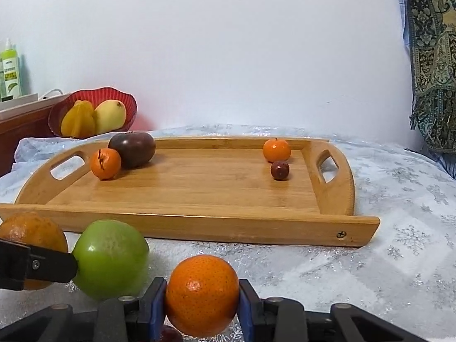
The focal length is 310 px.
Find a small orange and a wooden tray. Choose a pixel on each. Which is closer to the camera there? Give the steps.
Small orange: at (201, 290), depth: about 11.8 cm
Wooden tray: at (201, 187), depth: about 33.9 cm
Comparison: 11.8 < 33.9
Closer to the camera: small orange
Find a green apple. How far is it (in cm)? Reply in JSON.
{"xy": [112, 251], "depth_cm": 18.7}
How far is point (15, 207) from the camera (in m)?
0.286
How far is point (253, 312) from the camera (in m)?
0.099
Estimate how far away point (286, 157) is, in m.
0.385
